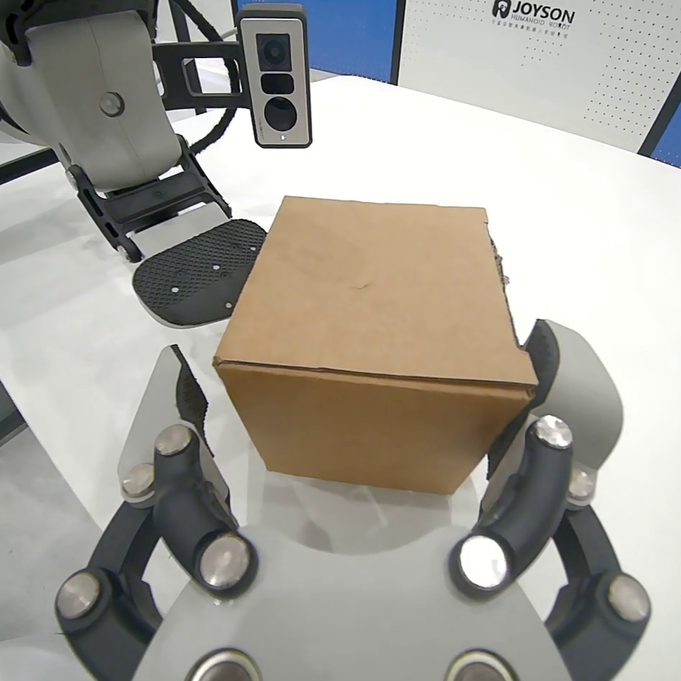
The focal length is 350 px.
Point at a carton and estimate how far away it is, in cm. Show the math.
Pixel: (372, 320)
Edges: (223, 336), (526, 355)
Apparent size = √((526 − 223)² + (355 − 336)²) = 304 px
True size ≈ 8.0 cm
Distance from the camera = focal length × true size / apparent size = 350 × 8.0 / 304 = 9.2 cm
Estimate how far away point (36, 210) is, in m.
0.26
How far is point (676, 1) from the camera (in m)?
1.15
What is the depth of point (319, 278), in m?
0.11
